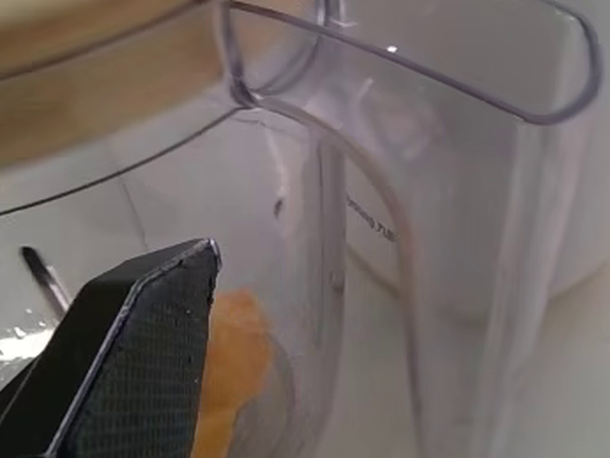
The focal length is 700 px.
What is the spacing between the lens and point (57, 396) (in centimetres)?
6.5

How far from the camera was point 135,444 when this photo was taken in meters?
0.073

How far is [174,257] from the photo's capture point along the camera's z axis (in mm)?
91

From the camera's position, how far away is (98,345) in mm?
70

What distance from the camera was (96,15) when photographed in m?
0.078

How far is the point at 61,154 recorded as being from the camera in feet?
0.308
